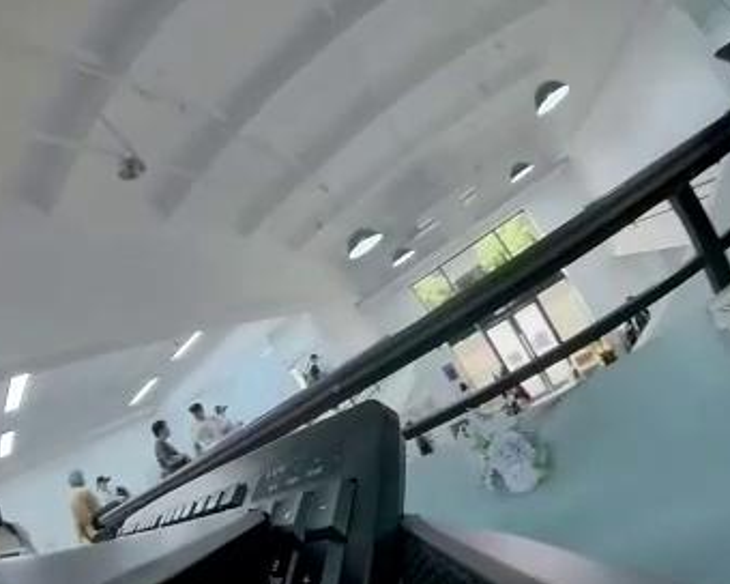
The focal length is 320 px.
point (x=458, y=351) vs point (x=59, y=512) closest: point (x=59, y=512)
farther of point (x=550, y=239) and point (x=578, y=267): point (x=578, y=267)
depth to point (x=138, y=224) (m): 3.2
viewer distance to point (x=482, y=84) (m): 4.5
point (x=363, y=138) camera depth (m): 4.5
est. distance point (x=550, y=239) to point (x=363, y=138) (m): 4.3
Distance (point (x=482, y=84), point (x=59, y=512)) (m): 9.6
